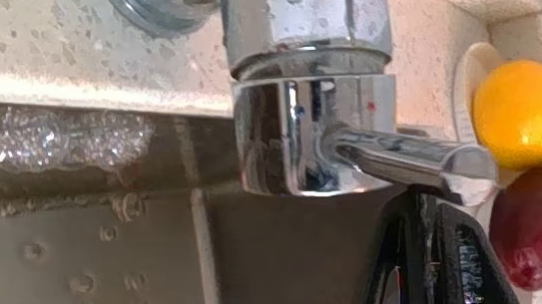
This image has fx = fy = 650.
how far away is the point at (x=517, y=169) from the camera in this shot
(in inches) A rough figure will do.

About 18 inches from the camera.

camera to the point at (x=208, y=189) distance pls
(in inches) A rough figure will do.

That's 21 inches.

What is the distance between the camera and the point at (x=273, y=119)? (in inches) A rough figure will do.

7 inches.

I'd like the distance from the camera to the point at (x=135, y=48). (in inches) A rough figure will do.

It's roughly 9 inches from the lens.

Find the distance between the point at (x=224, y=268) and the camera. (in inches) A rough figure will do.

Looks like 21 inches.

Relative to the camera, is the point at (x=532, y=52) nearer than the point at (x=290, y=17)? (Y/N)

N.

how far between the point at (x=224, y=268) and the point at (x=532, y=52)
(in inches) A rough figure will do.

Somewhere around 12 inches.

